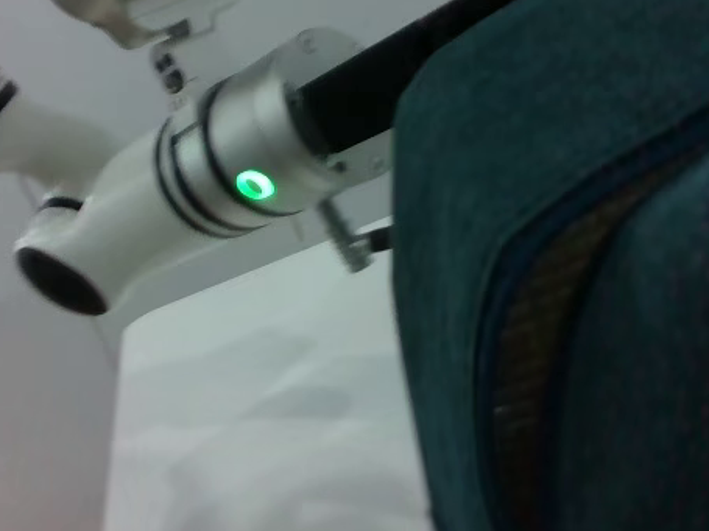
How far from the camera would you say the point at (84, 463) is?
165 centimetres
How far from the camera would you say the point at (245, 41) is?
145 centimetres
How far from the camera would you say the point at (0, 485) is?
166 centimetres
